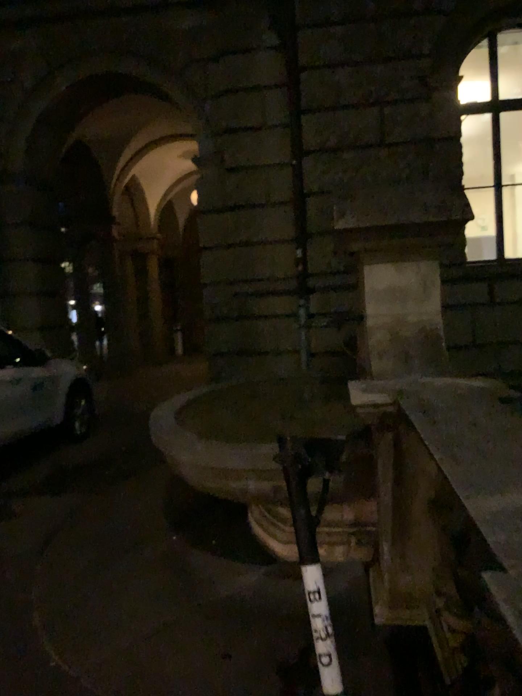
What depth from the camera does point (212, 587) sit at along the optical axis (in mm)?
3078

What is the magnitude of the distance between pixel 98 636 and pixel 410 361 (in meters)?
2.03

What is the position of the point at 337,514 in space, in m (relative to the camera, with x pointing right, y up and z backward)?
(0.43, -0.97, -3.28)

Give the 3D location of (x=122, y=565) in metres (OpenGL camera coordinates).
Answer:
(-0.80, -1.31, -3.39)

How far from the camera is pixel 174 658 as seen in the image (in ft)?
8.11

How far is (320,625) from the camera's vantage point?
1374 millimetres

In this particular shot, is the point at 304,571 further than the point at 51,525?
No

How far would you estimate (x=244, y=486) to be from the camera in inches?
109

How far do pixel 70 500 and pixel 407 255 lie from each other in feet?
10.5

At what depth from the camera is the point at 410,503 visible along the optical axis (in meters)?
2.45

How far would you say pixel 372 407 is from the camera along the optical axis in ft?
8.28

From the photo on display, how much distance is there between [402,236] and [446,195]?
0.38 meters

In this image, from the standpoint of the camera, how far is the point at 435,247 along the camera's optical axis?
3.16 meters

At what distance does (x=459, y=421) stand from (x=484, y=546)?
0.39 m

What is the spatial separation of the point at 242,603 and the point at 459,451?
1785 mm

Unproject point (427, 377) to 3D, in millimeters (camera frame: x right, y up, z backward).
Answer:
(758, -170, -2648)

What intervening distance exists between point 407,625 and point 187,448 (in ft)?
4.38

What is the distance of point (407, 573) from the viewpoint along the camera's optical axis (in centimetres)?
244

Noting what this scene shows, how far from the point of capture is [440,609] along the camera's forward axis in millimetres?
2254
